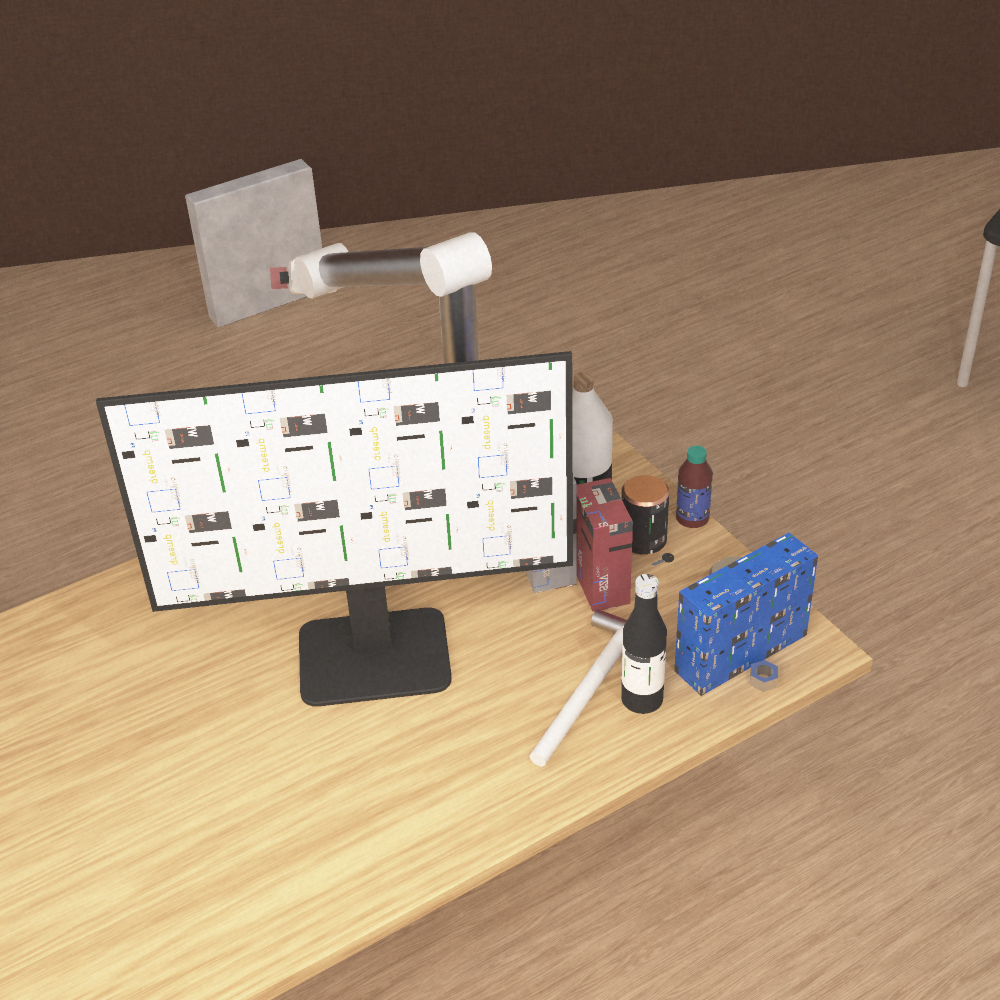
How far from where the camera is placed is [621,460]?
2502 millimetres

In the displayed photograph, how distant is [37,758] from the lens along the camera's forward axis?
2053 millimetres

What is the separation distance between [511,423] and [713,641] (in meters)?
0.425

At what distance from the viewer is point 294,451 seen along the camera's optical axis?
190.2cm

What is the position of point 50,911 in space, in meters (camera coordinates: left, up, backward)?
(0.571, -0.523, -1.863)

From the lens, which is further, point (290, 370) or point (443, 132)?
point (443, 132)

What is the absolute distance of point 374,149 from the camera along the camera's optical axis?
14.508 feet

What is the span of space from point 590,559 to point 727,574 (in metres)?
0.224

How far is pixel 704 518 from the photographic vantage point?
7.740 feet

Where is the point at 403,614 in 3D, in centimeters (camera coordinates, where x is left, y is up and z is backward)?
(14.7, -17.4, -222.7)

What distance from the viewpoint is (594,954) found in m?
2.615

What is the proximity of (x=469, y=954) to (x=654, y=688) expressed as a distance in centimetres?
84.4

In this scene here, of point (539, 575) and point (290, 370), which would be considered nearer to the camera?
point (539, 575)

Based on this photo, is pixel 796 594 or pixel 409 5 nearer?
pixel 796 594

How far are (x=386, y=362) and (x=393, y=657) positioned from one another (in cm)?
195.5

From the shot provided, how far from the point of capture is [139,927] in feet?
6.039

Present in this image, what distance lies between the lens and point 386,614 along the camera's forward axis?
212.8 cm
